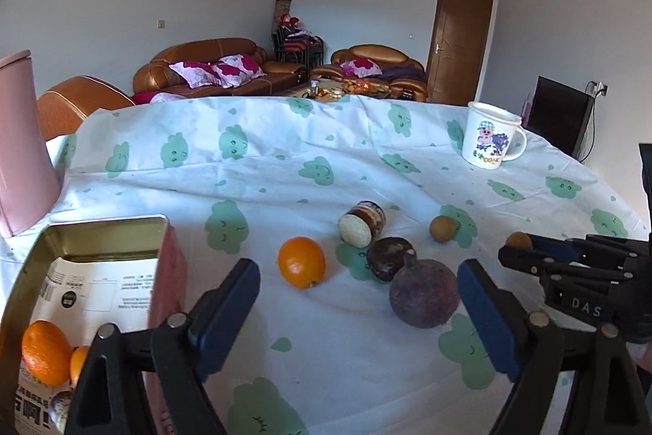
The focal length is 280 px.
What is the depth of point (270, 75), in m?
2.943
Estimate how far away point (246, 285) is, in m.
0.096
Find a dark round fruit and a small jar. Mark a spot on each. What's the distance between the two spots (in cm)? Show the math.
Dark round fruit: at (390, 257), depth ≈ 21.0 cm
Small jar: at (362, 227), depth ≈ 23.4 cm
Offset in the image plane ≈ 3.0 cm
Depth offset = 23.4 - 21.0 = 2.4 cm
Total distance = √(offset in the image plane² + depth offset²) = √(3.0² + 2.4²) = 3.8 cm
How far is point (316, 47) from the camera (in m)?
3.863
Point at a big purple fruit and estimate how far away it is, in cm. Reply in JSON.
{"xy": [425, 294], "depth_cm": 16.1}
